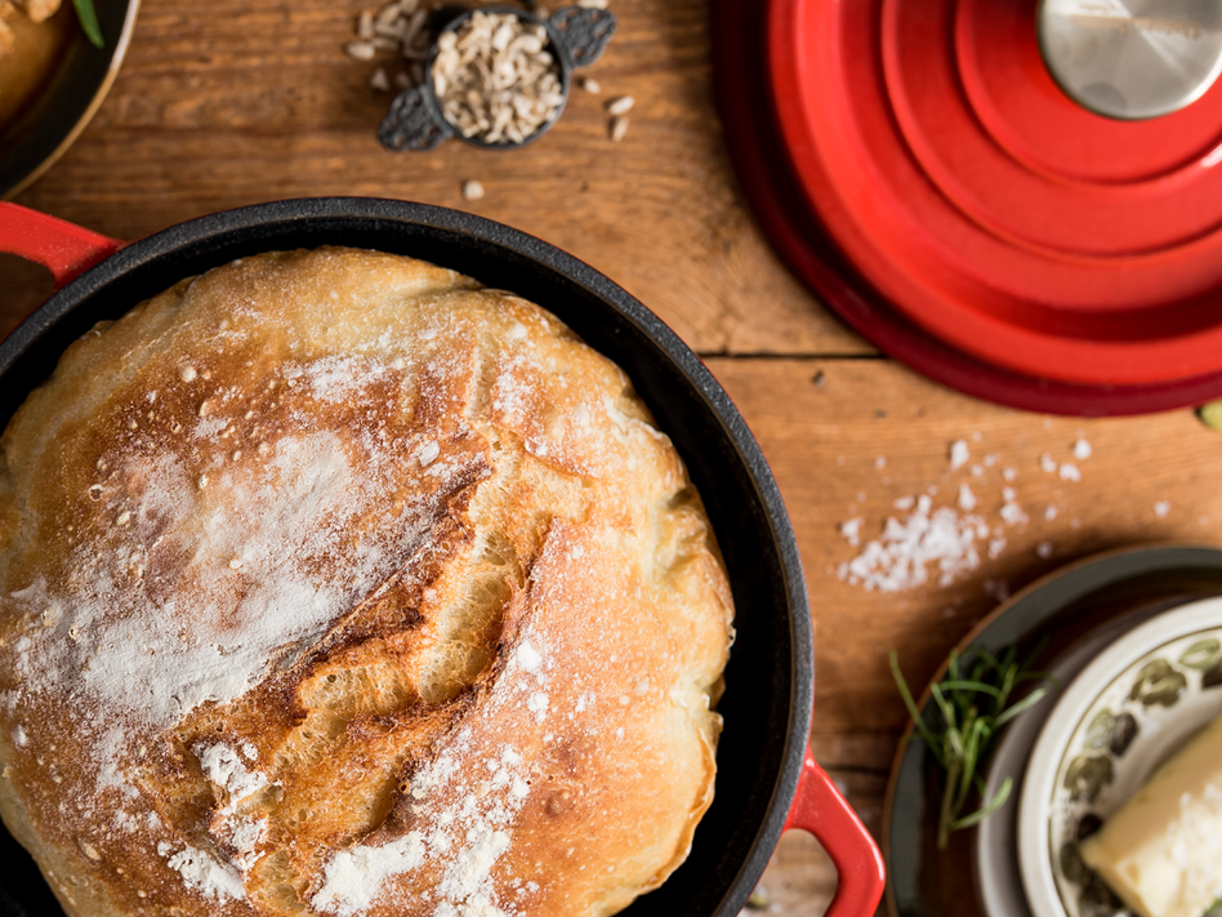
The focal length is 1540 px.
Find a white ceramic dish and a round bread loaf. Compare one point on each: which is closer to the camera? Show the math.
White ceramic dish: pixel (1153, 743), depth ≈ 51.0 cm
Round bread loaf: pixel (342, 636), depth ≈ 37.1 cm
Comparison: 37.1 < 51.0
Answer: round bread loaf
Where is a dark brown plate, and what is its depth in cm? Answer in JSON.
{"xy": [953, 871], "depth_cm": 51.3}
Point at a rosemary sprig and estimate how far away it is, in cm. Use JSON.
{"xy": [968, 725], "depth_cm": 50.5}
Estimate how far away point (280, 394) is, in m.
0.382
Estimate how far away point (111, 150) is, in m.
0.502
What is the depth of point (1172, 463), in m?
0.528
